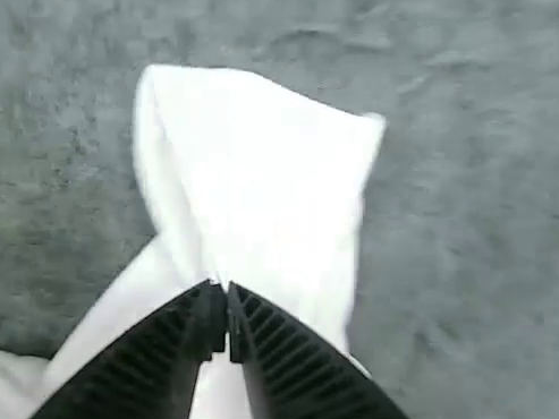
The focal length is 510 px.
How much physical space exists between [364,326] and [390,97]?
0.247ft

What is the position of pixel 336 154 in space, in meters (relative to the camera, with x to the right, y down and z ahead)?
(0.015, -0.015, 0.142)

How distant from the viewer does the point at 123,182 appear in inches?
5.78

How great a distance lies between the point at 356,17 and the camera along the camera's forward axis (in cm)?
13.5

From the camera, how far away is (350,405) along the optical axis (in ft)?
0.299

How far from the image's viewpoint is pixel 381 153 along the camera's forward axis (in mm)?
149

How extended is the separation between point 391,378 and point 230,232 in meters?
0.085

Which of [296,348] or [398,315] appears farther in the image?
[398,315]

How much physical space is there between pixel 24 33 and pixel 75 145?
3.0 cm

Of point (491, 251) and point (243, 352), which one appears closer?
point (243, 352)

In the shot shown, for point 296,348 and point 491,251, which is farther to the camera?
point 491,251

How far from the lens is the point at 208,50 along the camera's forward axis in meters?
0.135

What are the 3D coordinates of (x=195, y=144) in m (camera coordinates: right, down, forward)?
(-0.022, -0.017, 0.136)

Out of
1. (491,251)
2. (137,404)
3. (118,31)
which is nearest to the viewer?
(137,404)

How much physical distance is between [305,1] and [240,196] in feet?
0.171

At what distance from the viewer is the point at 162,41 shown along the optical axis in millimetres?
133

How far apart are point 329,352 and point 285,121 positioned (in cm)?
6.2

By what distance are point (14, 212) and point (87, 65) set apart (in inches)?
1.93

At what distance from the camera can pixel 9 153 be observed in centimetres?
14.1

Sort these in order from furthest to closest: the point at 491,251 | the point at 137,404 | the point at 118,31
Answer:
1. the point at 491,251
2. the point at 118,31
3. the point at 137,404

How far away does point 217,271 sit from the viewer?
0.466 feet

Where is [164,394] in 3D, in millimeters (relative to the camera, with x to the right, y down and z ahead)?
(-21, 34, 92)

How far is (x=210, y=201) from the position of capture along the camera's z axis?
139 millimetres
